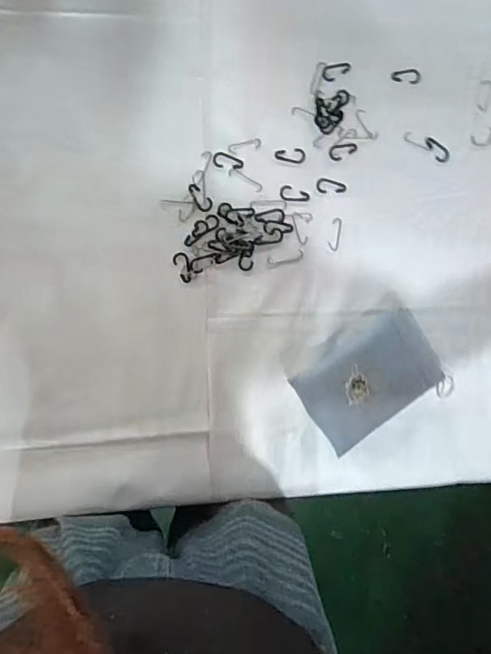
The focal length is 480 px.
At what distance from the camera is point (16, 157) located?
1.788 feet

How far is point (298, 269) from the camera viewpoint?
58.8 centimetres

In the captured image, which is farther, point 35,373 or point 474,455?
point 474,455

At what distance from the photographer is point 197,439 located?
1.957 ft

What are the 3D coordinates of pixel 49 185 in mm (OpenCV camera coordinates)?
(-226, -164, 550)

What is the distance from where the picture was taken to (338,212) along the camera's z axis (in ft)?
1.923

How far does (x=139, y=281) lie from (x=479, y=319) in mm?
436

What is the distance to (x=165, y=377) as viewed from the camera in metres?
0.587

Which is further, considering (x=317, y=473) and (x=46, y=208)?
(x=317, y=473)

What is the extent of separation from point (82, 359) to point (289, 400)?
254 millimetres

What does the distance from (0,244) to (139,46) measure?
27.7 cm

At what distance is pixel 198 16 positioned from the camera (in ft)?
1.795

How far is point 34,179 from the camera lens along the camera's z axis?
548 millimetres

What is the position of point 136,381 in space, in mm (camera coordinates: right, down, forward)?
(-129, 64, 585)

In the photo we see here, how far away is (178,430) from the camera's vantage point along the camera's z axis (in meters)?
0.592

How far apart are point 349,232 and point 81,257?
0.323 metres

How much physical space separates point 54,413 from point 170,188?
295 millimetres

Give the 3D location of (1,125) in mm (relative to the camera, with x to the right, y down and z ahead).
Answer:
(-277, -229, 539)

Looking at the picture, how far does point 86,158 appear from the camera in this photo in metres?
0.547

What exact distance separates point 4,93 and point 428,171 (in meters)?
0.514
